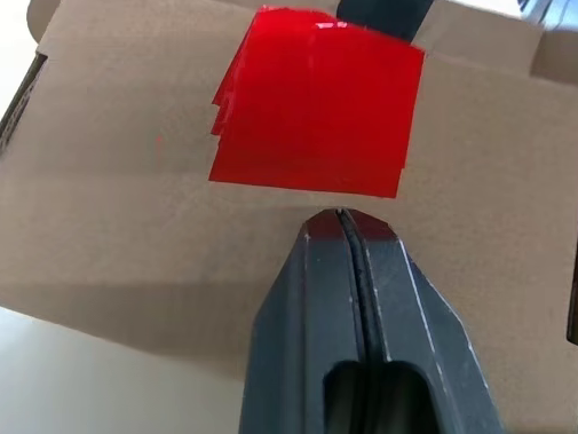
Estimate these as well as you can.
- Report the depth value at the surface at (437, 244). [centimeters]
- 10.3 centimeters.
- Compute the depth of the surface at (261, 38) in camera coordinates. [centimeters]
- 11.2 centimeters.
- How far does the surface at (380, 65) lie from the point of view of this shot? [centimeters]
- 11.2 centimeters.
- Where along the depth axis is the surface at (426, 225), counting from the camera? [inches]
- 4.1 inches.
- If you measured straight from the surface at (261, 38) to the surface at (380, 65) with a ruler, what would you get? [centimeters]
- 3.1 centimeters.
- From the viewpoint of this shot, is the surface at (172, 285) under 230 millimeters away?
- Yes.
